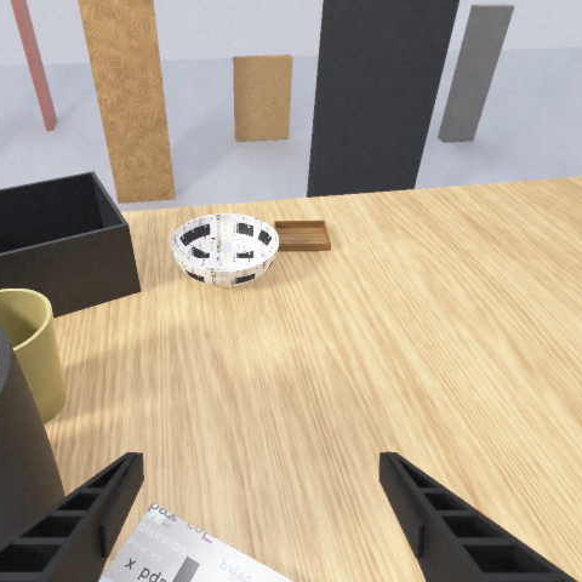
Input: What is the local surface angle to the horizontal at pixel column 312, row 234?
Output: 1 deg
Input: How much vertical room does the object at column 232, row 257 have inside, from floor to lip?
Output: 0.035 metres
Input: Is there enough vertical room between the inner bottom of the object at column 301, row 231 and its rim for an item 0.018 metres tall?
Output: Nope
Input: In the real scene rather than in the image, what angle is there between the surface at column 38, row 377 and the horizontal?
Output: 83 deg
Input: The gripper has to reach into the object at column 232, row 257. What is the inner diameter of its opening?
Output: 0.115 metres
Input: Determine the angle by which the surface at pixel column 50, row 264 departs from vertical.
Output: 0 deg
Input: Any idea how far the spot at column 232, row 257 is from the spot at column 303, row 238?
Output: 0.098 metres
